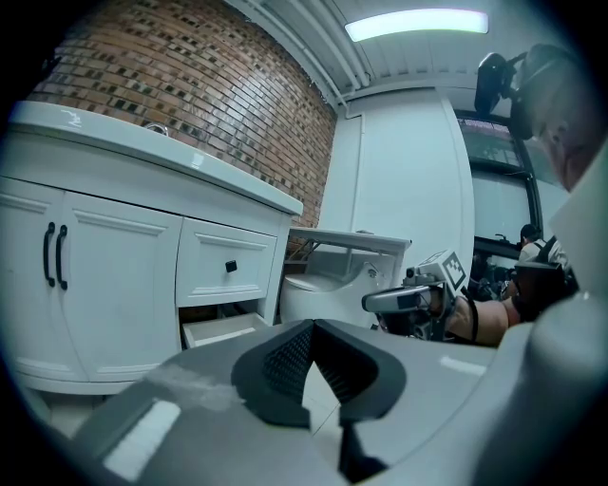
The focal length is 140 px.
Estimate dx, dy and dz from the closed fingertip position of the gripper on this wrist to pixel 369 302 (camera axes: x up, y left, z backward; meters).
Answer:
(-0.033, -0.086, -0.087)

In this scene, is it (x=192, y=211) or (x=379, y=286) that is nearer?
(x=192, y=211)

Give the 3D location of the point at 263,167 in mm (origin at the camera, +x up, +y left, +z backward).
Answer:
(532, 294, -893)

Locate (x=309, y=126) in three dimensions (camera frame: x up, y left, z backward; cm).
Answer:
(115.2, -2.6, -116.3)

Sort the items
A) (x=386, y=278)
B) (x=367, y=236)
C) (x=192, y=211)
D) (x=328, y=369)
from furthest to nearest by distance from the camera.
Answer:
(x=386, y=278), (x=367, y=236), (x=192, y=211), (x=328, y=369)

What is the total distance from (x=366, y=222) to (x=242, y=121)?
3.982ft

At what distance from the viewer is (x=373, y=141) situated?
4.034ft

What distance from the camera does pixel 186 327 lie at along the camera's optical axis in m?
0.306

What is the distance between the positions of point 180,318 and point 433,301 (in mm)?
1039

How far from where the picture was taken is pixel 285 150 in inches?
39.69

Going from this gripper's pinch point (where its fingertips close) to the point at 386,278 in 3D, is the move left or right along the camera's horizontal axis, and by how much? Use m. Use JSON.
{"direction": "right", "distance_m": 0.428}

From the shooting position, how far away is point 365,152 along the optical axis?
1.272 meters

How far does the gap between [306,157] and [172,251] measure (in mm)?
1282

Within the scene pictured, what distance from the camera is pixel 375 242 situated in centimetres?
61.9

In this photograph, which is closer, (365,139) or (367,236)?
(367,236)

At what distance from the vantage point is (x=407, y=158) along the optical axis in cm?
104.6

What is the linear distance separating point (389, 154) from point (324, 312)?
58.55 inches

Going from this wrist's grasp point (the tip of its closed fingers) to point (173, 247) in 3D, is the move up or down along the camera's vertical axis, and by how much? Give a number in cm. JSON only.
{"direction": "up", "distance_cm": 4.8}

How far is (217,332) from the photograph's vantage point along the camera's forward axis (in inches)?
15.07

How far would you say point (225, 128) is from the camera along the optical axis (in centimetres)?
64.3

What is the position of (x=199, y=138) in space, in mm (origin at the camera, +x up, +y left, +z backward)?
(570, 572, -551)

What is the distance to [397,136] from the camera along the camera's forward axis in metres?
1.100

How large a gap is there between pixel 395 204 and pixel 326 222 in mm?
660

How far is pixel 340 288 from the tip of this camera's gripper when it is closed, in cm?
67.0

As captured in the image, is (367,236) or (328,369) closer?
(328,369)

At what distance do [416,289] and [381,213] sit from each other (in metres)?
1.126

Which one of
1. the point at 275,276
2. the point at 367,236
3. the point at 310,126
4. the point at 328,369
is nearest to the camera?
the point at 328,369
